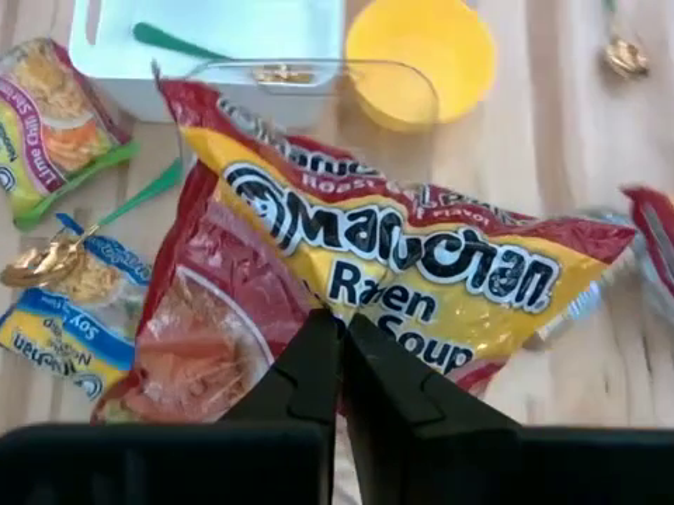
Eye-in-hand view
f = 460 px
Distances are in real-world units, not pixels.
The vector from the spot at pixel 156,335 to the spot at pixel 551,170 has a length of 384 millimetres.
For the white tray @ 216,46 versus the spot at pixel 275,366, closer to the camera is the spot at pixel 275,366.
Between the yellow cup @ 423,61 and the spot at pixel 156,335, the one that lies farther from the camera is the yellow cup @ 423,61.
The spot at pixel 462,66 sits 380 millimetres from the camera.
